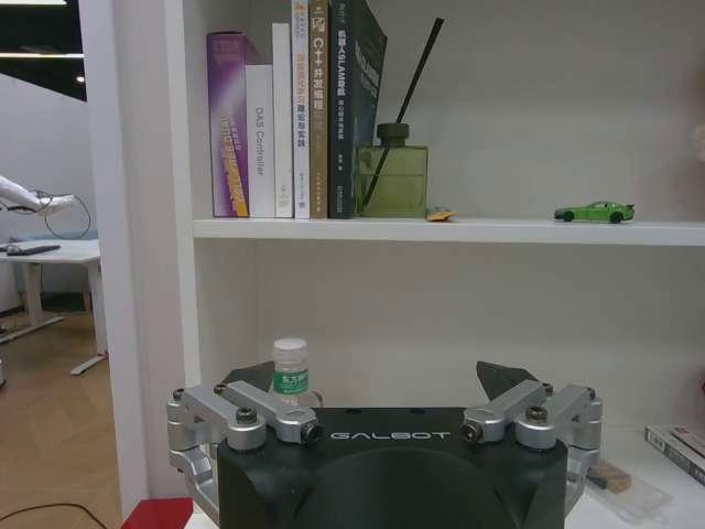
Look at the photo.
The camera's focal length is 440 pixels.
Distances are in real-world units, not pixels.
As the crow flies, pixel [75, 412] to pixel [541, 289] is 2.4 m.
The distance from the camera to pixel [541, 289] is 0.7 m.
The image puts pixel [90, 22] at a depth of 0.6 m.
